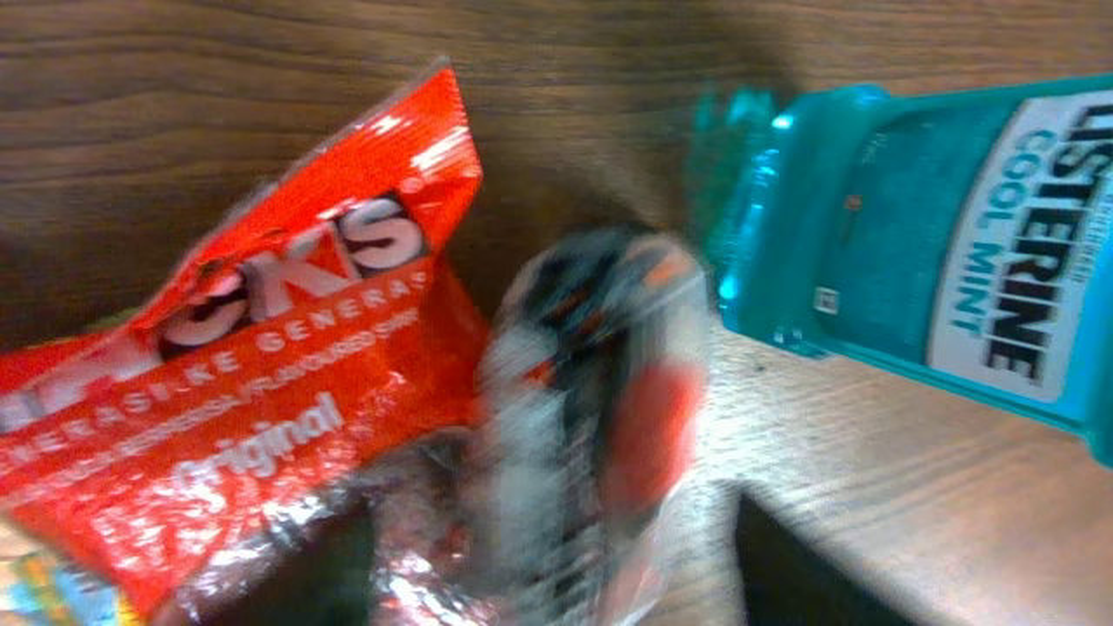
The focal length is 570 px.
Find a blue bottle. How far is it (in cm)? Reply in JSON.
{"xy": [906, 214], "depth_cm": 12.7}
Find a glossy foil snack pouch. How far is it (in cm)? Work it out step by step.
Pixel: (199, 419)
Endpoints: (196, 246), (353, 480)
Size in pixels = √((353 - 196)² + (480 - 246)²) = 282 px
Actual size ≈ 5.4 cm
Distance = focal length × actual size / size in pixels = 570 × 5.4 / 282 = 10.9 cm
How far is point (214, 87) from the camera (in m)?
0.122
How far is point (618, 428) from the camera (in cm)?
12.0
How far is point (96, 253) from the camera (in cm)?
12.0
